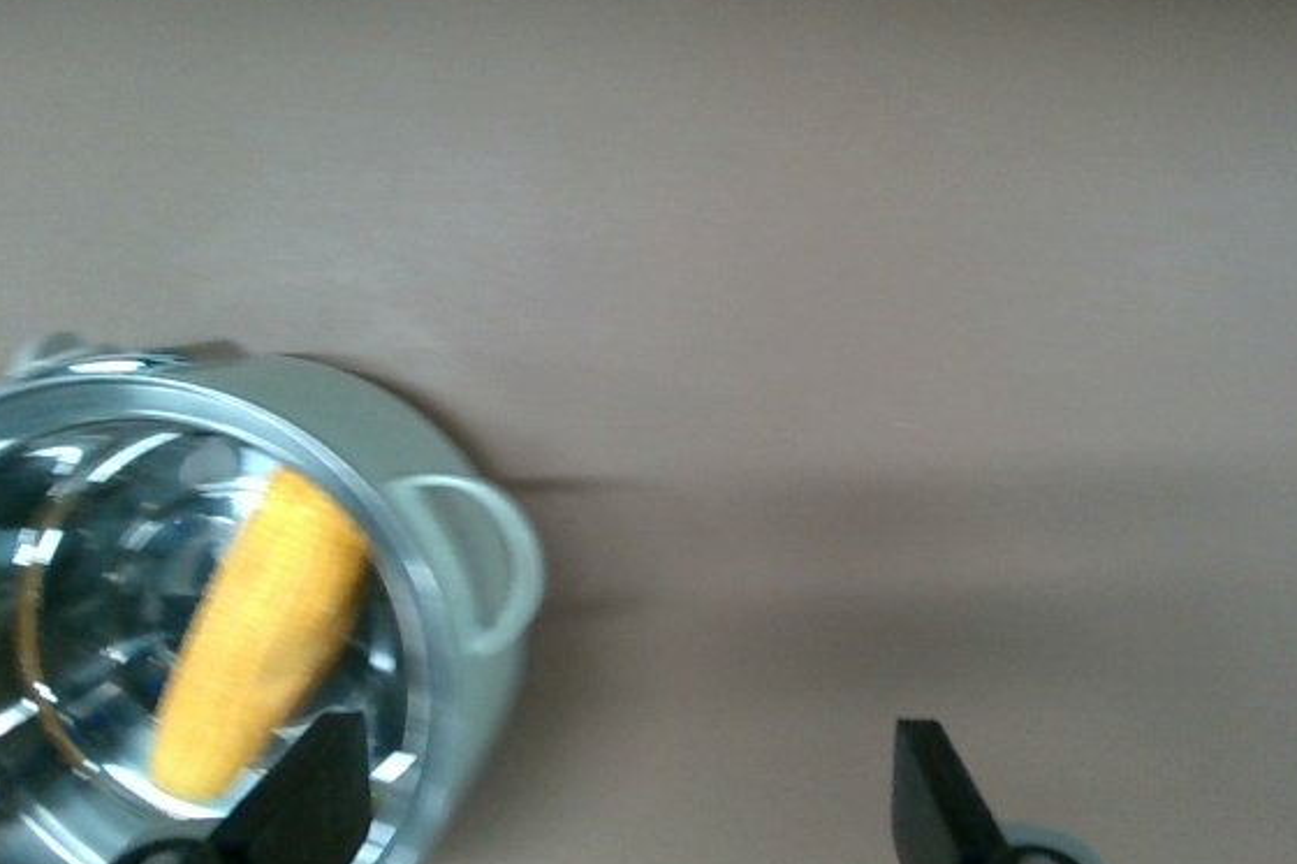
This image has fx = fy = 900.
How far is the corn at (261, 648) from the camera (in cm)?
38.9
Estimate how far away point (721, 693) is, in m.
0.46
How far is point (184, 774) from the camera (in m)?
0.39
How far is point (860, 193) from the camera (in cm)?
44.1
